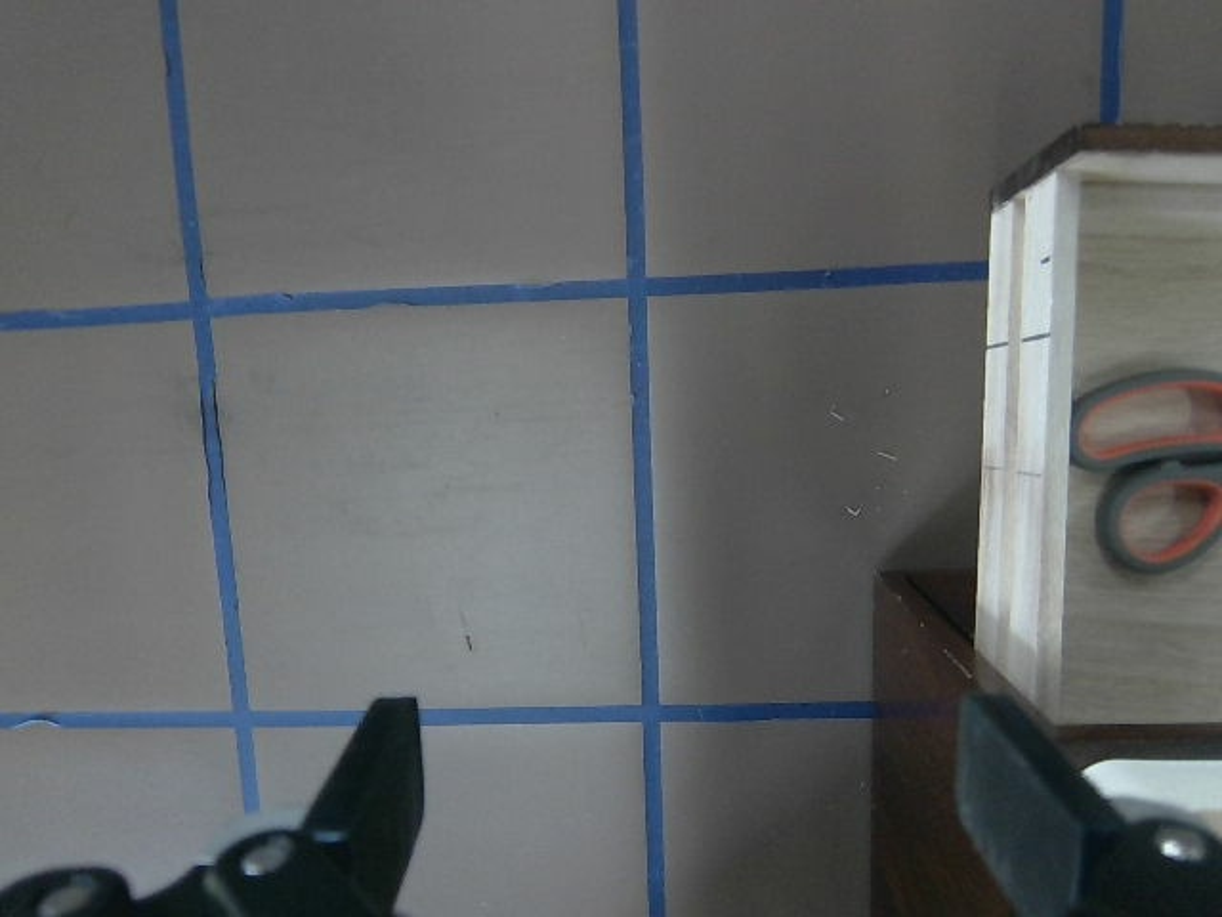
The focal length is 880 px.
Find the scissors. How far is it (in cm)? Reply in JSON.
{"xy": [1148, 428], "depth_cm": 35.6}
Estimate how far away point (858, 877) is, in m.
0.496
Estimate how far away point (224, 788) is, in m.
0.518
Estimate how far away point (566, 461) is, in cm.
48.6
